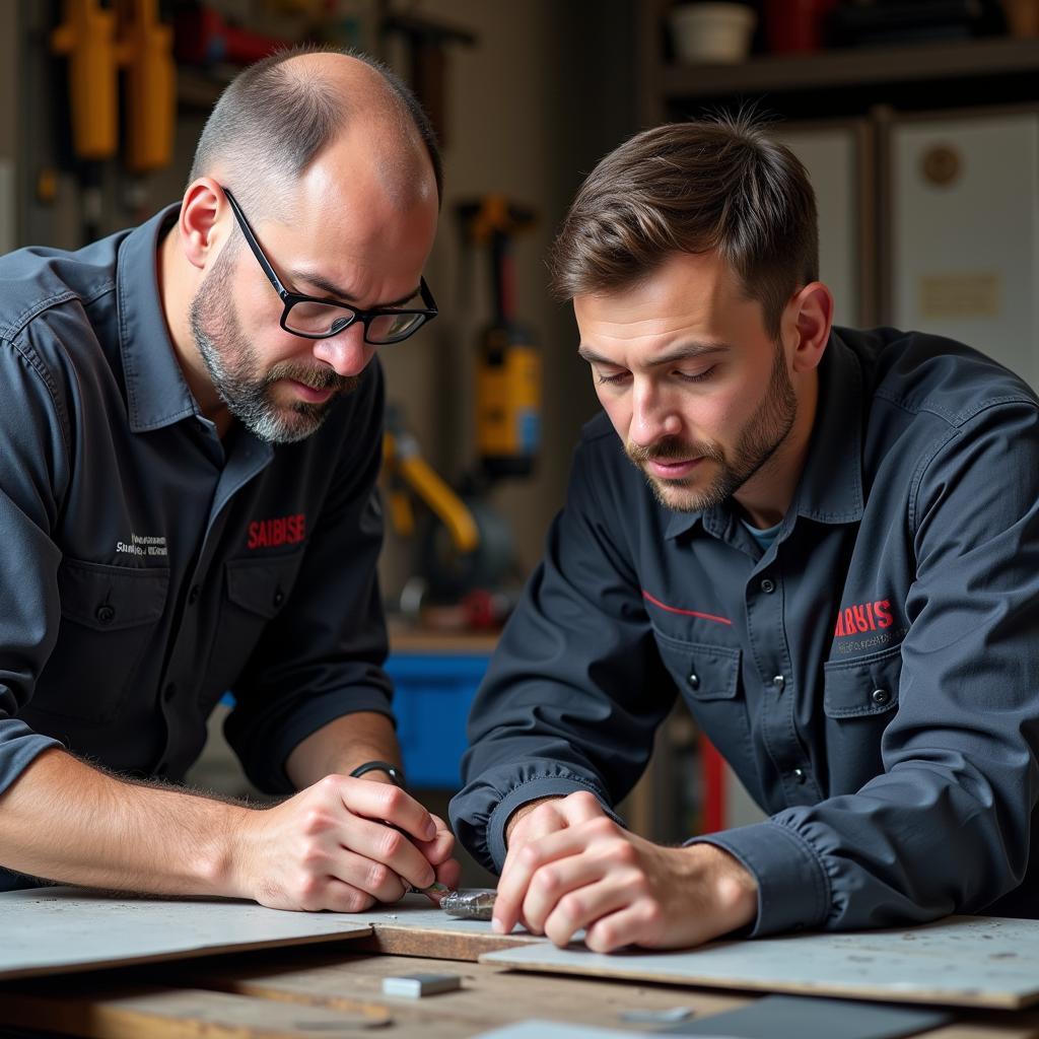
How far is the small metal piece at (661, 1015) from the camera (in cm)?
97.2
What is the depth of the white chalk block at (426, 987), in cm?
104.6
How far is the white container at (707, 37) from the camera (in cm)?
390.8
